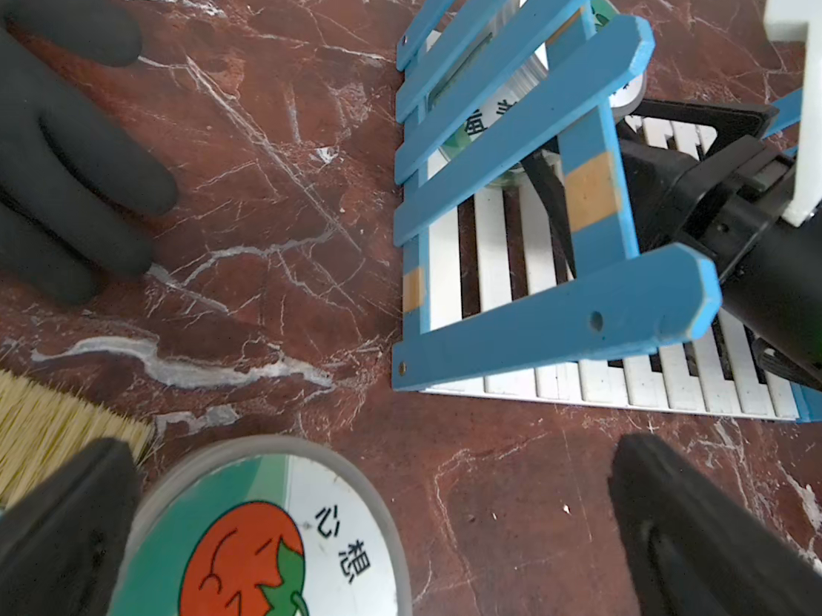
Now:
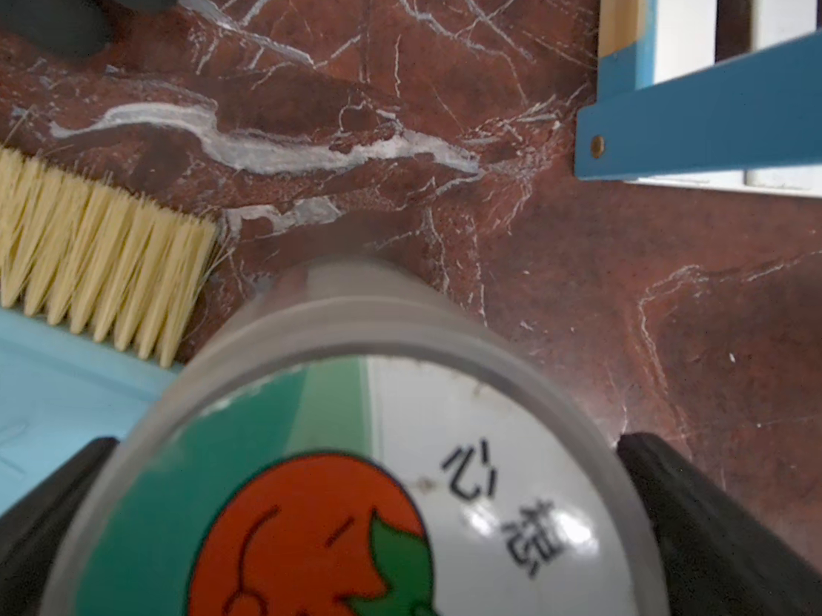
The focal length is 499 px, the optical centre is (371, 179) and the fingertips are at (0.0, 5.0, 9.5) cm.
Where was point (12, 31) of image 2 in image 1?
[25, 285]
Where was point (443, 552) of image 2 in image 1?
[310, 564]
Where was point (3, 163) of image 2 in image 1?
out of view
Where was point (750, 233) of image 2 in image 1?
[497, 425]
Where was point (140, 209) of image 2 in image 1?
[98, 415]
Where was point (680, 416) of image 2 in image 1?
[466, 564]
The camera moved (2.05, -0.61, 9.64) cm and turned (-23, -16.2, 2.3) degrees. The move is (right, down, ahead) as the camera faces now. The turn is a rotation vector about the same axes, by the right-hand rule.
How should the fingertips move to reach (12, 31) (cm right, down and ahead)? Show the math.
Match in image 1: (25, 285)
Lens distortion: small
With the camera's turn undone = (25, 285) rotated by (23, 16.2, -2.3) degrees = (206, 90)
Disparity in x = 206 - 12 = 194 px
Pixels from centre = 206 - 371 = -165 px
Depth = (focal length · move right - pixels from centre · move ahead) / disparity = (499 · 2.05 - (-165) · 9.64) / 194 = (1022.95 - (-1590.6)) / 194 = 2613.55 / 194 = 13.5 cm
Right of the camera ≈ -9.7 cm
Down from the camera ≈ -3.7 cm
From the fingertips = (right, down, depth) - fingertips = (-9.7, -3.7, 13.5) - (0.0, 5.0, 9.5) = (-9.7, -8.7, 4.0) cm
Would the fingertips close on that exact spot? no
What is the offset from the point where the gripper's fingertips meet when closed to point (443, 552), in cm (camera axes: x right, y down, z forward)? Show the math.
Match in image 1: (310, 564)
Lens distortion: small
With the camera's turn undone = (310, 564) rotated by (23, 16.2, -2.3) degrees = (461, 310)
Disparity in y = 310 - 552 = -242 px
Pixels from centre = 310 - 179 = 131 px
Depth = (focal length · move down - pixels from centre · move ahead) / disparity = (499 · (-0.61) - 131 · 9.64) / (-242) = (-304.39 - 1262.84) / (-242) = -1567.23 / (-242) = 6.5 cm
Right of the camera ≈ 0.9 cm
Down from the camera ≈ 4.5 cm
From the fingertips = (right, down, depth) - fingertips = (0.9, 4.5, 6.5) - (0.0, 5.0, 9.5) = (0.9, -0.5, -3.0) cm
Would the fingertips close on that exact spot? no
